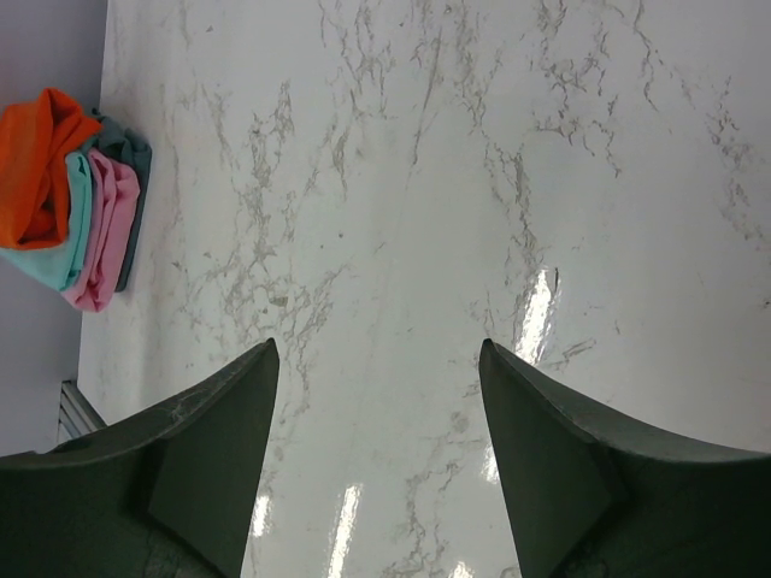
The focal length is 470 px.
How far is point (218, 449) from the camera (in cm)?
9.8
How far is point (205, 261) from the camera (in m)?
0.488
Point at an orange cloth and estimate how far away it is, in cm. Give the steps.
Pixel: (43, 129)
Edge pixels: (50, 88), (50, 247)
Size in pixels = 247 - 88 = 159 px
Actual size ≈ 17.1 cm
Distance from the camera = focal length × actual size / size in pixels = 470 × 17.1 / 159 = 50.5 cm
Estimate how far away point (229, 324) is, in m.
0.462
